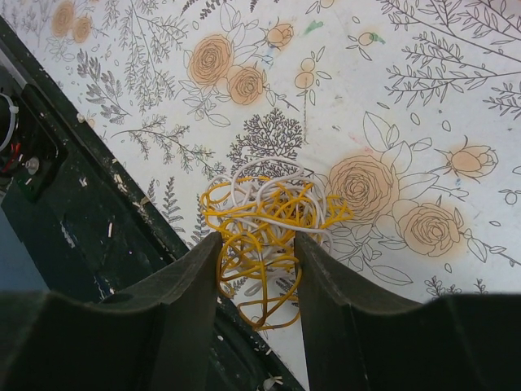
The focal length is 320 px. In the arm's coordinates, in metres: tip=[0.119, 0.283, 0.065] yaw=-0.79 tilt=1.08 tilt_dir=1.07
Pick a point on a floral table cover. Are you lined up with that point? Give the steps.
Floral table cover: at (391, 97)
Where the gripper would land if lowered vertically: (268, 240)
Gap right in the image ≈ 0.058 m
Gap up in the image ≈ 0.079 m
Image right, in the arm's axes = (cos(yaw), sin(yaw)) = (cos(-0.79), sin(-0.79)) = (0.704, -0.710)
Image up, in the arm's axes = (-sin(yaw), cos(yaw)) = (0.710, 0.704)
Move = gap right × image right + gap up × image up = 0.058 × (0.704, -0.710) + 0.079 × (0.710, 0.704) = (0.097, 0.014) m
Goal = tip + move = (0.119, 0.283) + (0.097, 0.014) = (0.216, 0.297) m
Length of the move = √(0.097² + 0.014²) = 0.098 m
Lined up (within 0.02 m)? 0.098 ≥ 0.02, so no
